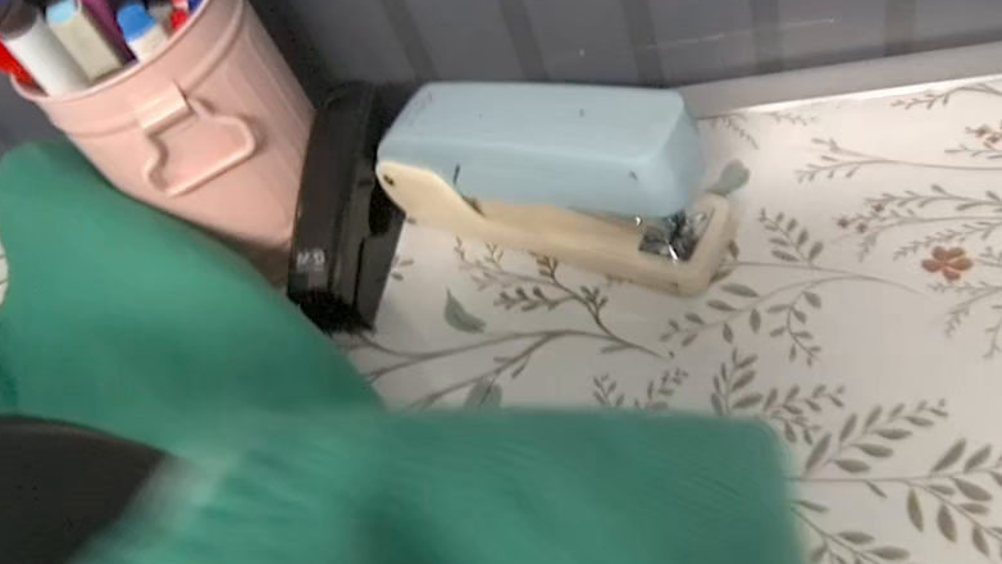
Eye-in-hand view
If a cloth is pulled across the picture starting from the left edge, which gets covered first: the black stapler at (x=344, y=245) or the pale blue stapler at (x=565, y=171)?
the black stapler

Suppose the frame were flipped horizontally; would the black stapler at (x=344, y=245) then be rightward of the pale blue stapler at (x=565, y=171)?
yes

